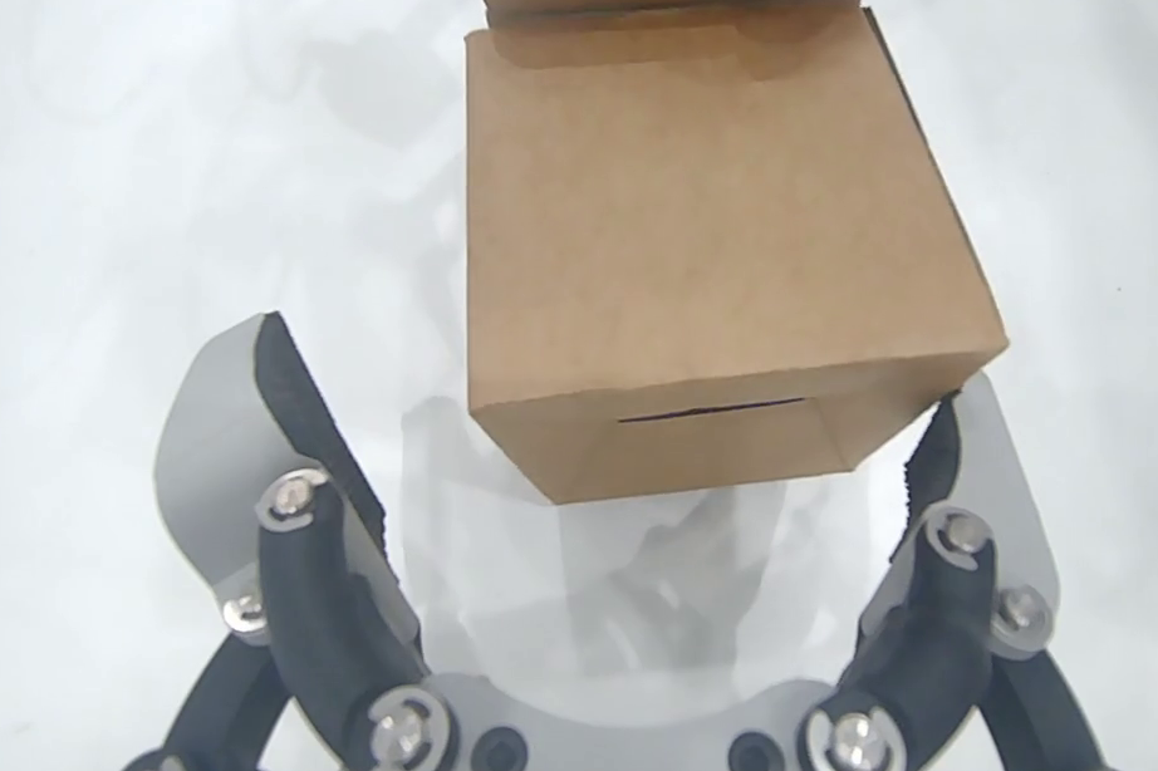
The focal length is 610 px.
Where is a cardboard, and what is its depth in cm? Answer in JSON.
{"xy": [722, 269], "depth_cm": 8.9}
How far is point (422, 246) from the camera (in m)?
0.193
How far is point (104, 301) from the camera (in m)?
0.184
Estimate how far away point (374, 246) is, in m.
0.193
